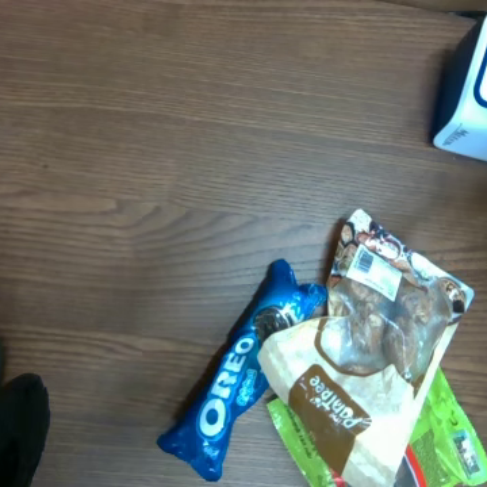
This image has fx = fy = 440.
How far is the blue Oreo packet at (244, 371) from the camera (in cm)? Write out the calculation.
True size ~ 17.6 cm
Edge pixels: (186, 462), (300, 286)
Apparent size = sqrt((300 - 186)**2 + (462 - 286)**2) = 210 px
Distance from the camera = focal length * true size / apparent size = 440 * 17.6 / 210 = 36.9 cm
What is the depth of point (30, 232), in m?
0.403
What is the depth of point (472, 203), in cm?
46.2
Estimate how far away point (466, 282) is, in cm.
45.0
